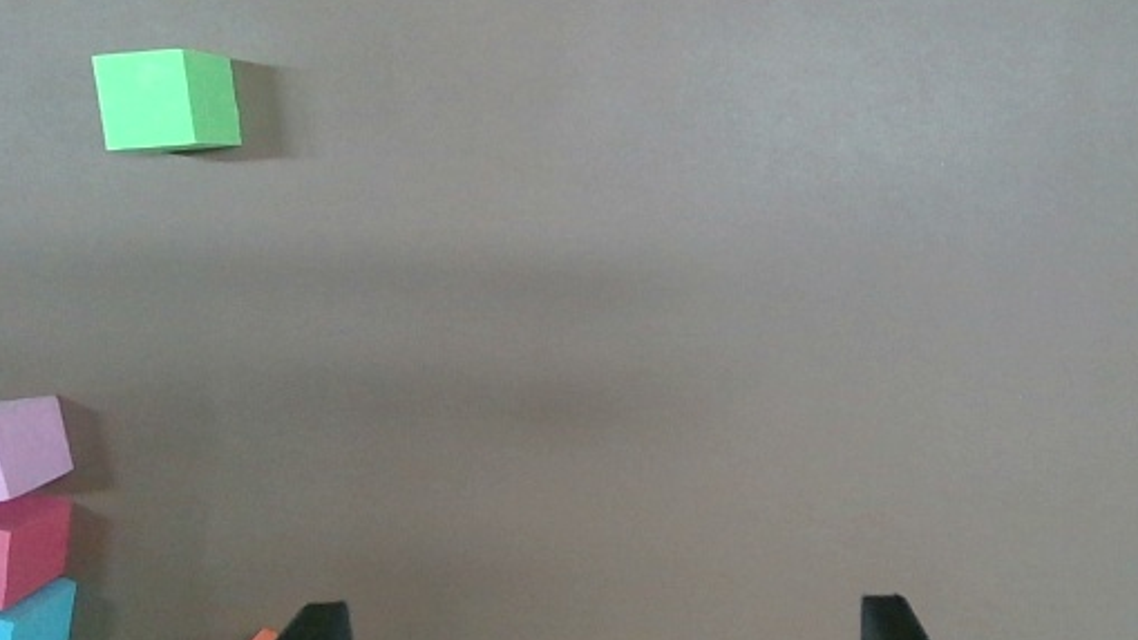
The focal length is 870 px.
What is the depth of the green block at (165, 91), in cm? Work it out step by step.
Physical span ≈ 6.4 cm
Opposite edges: (162, 49), (171, 149)
Span in pixels = √((171 − 162)² + (149 − 49)²) = 100 px
Depth = focal length × physical span / span in pixels = 870 × 6.4 / 100 = 55.7 cm
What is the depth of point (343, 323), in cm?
62.8
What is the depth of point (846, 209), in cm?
59.7
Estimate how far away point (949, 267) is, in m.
0.599
